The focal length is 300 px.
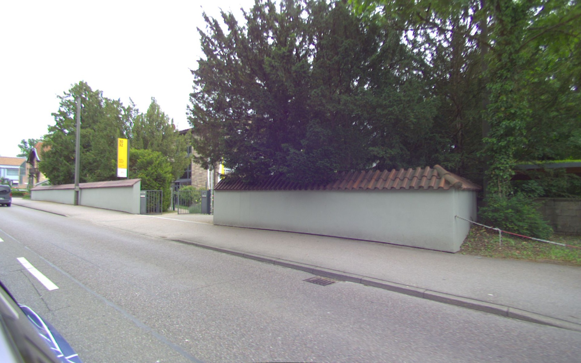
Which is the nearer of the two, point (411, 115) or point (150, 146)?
point (411, 115)

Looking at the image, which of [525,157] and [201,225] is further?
[201,225]

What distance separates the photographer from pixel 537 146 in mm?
9446

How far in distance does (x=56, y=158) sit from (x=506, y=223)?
39.0 metres

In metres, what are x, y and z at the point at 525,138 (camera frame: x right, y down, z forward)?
(7.36, -1.25, 9.29)

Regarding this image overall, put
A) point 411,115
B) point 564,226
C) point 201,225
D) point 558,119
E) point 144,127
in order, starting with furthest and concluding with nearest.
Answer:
point 144,127
point 201,225
point 564,226
point 558,119
point 411,115

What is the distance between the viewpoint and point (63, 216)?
17.7 meters

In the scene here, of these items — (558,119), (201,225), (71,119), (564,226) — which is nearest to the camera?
(558,119)

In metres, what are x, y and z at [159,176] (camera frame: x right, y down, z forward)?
(-9.01, -0.27, 21.54)

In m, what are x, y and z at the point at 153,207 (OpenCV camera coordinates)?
(-9.54, 1.86, 21.72)

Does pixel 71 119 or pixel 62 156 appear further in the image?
pixel 71 119

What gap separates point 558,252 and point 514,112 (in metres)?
4.32

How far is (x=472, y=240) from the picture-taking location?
27.3 ft

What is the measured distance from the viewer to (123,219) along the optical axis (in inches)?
660

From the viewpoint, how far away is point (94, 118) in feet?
114

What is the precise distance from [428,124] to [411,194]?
1.88 metres

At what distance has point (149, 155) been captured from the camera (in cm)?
2210

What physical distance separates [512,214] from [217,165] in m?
10.3

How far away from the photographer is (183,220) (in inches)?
644

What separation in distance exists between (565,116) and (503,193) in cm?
292

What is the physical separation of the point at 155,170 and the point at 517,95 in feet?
67.9

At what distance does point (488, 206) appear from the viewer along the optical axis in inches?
441

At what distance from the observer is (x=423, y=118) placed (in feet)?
25.8
